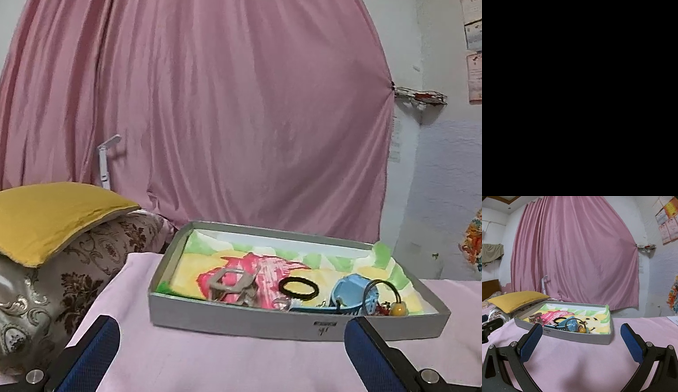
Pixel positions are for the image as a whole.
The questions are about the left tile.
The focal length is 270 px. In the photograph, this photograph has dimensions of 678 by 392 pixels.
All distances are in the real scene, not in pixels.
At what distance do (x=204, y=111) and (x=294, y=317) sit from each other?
4.146ft

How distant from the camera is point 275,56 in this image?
4.131 feet

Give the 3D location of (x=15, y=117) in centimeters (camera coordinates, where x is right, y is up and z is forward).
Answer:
(-142.2, 59.0, 125.8)

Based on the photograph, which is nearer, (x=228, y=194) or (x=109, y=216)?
(x=109, y=216)

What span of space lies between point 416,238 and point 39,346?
1.721 meters

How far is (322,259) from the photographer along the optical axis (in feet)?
1.451

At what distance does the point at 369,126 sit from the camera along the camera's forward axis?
1362mm

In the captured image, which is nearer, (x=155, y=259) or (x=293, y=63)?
(x=155, y=259)

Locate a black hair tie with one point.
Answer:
[297, 287]

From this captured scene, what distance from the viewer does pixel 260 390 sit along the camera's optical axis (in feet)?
0.547

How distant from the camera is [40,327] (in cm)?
35.1

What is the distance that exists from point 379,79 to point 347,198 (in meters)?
0.722

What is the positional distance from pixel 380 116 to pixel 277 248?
128.6 cm

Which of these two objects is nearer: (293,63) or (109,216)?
(109,216)

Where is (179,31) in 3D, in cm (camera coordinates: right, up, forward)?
(-31.1, 90.4, 124.7)

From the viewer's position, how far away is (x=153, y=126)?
1339 mm

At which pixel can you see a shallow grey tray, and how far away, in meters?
(237, 325), 0.223 meters

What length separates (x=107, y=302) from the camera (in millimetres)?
244

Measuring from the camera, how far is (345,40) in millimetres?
1239
